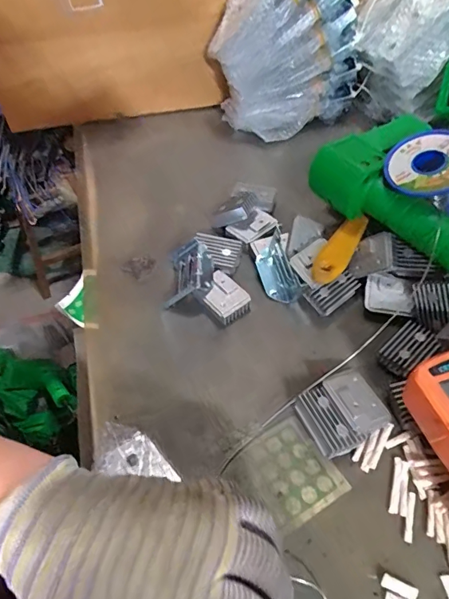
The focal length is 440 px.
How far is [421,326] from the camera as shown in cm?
34.9

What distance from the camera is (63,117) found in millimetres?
542

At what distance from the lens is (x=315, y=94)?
54.1 centimetres

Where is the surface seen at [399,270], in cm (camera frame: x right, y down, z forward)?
(14.8, -2.5, 37.1)

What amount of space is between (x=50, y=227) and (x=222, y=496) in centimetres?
143.5

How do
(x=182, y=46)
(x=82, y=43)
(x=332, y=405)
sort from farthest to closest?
(x=182, y=46)
(x=82, y=43)
(x=332, y=405)

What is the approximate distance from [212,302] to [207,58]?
0.33 m

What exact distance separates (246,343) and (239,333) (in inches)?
0.47

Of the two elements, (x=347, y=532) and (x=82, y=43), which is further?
(x=82, y=43)

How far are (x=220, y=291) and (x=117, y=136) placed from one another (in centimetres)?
28.8

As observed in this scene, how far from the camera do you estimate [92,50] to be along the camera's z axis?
1.731ft

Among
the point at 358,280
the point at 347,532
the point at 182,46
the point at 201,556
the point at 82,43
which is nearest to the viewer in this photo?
the point at 201,556

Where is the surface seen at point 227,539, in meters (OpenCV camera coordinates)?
(0.001, 0.114, 0.208)

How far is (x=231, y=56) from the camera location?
504 millimetres

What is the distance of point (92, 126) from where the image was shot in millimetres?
552

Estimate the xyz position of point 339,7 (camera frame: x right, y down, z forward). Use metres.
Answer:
(0.127, -0.322, 0.481)

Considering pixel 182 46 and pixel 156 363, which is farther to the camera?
pixel 182 46

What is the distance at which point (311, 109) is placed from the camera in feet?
1.82

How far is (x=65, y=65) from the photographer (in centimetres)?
51.2

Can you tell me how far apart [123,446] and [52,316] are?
1.04 metres

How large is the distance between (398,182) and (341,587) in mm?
284

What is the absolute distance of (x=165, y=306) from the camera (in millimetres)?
376

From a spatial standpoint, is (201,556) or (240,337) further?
(240,337)
